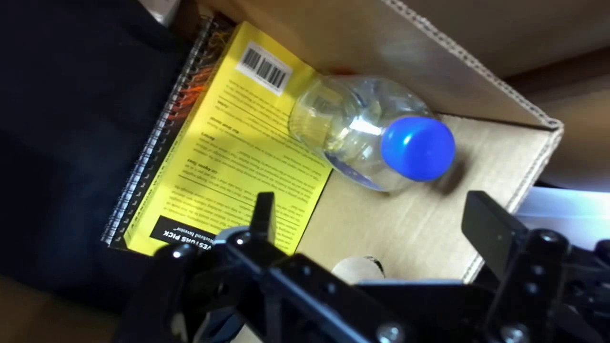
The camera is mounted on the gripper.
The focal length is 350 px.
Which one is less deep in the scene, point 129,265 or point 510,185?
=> point 510,185
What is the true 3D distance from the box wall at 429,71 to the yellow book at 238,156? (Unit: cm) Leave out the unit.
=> 18.8
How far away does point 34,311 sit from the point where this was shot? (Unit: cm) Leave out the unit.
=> 31.7
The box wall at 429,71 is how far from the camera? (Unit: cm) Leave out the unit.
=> 17.7
